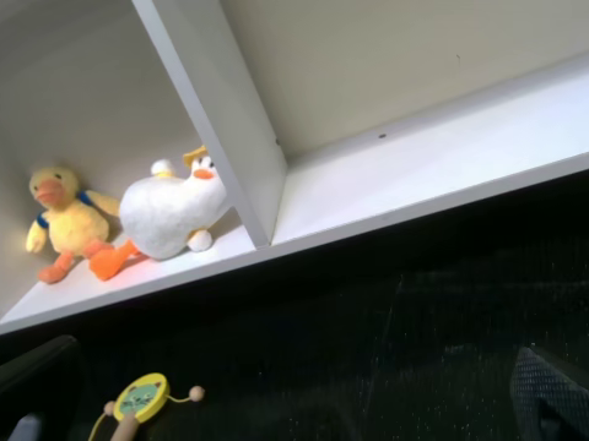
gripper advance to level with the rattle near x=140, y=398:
158 mm
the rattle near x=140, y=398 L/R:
left
